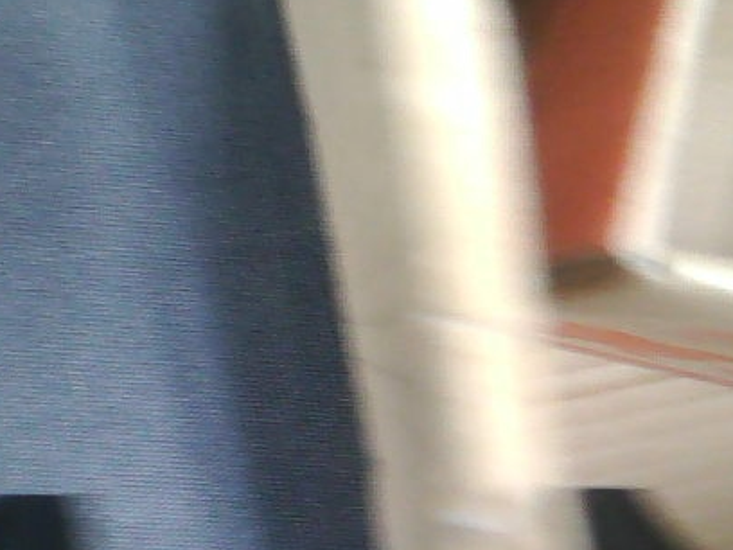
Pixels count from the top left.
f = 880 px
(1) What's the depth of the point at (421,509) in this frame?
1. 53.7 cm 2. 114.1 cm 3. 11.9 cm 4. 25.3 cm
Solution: 3. 11.9 cm
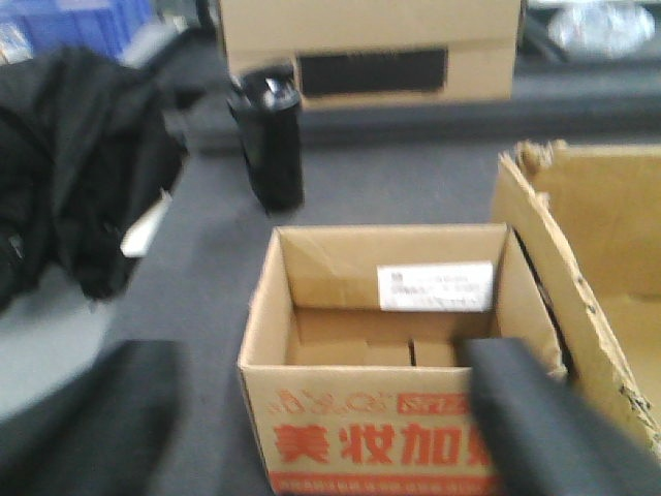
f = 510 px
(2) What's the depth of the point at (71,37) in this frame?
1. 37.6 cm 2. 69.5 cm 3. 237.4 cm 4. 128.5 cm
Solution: 4. 128.5 cm
